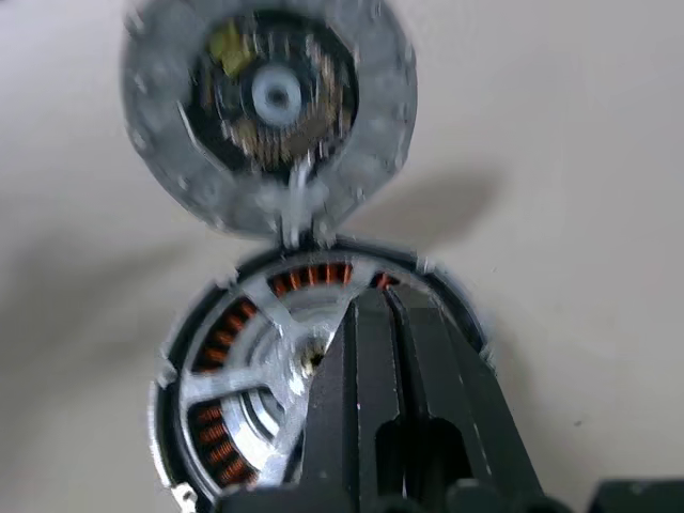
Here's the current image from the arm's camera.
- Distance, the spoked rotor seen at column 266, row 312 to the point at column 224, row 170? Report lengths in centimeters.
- Straight-line distance, the spoked rotor seen at column 266, row 312 to the point at column 224, row 170: 5 cm.
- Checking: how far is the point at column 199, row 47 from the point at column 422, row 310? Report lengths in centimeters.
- Taking depth into account, the point at column 199, row 47 and the point at column 422, row 310 are 10 cm apart.
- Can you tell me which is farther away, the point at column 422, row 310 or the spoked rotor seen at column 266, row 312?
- Seen from the camera, of the point at column 422, row 310 and the spoked rotor seen at column 266, row 312 the further one is the spoked rotor seen at column 266, row 312.
